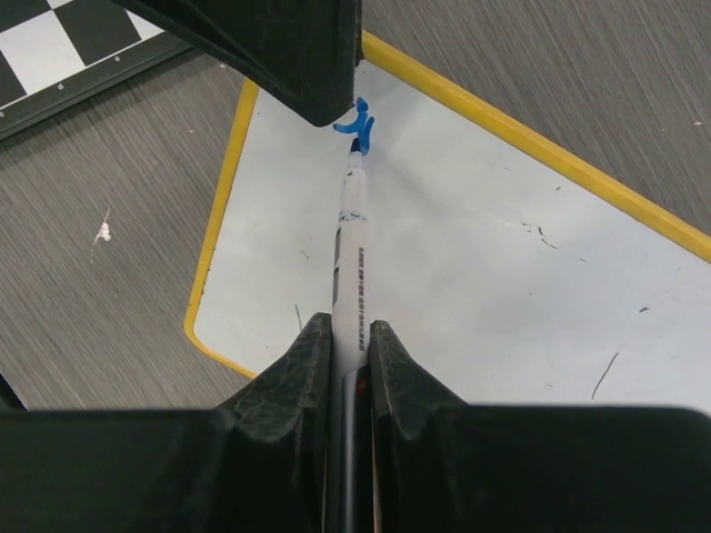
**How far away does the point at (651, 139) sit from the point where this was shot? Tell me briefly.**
Roughly 34.1 cm.

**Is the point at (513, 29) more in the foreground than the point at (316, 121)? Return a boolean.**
False

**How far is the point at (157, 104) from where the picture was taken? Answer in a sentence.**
Its depth is about 30.0 cm.

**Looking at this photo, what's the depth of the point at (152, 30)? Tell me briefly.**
Maybe 27.9 cm.

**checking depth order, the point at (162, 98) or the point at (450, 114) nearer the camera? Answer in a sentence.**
The point at (450, 114) is closer to the camera.

